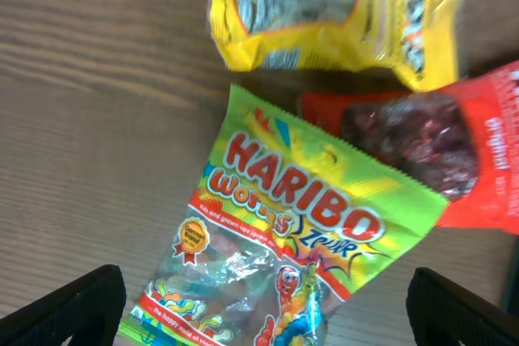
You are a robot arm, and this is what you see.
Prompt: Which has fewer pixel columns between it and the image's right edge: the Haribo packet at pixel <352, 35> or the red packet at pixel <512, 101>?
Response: The red packet.

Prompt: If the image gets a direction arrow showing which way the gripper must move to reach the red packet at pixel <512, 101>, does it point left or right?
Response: Right.

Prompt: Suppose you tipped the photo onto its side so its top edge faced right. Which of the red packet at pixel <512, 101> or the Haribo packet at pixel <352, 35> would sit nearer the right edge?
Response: The Haribo packet.

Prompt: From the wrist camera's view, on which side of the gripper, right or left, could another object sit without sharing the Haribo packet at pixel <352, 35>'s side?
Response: Left.

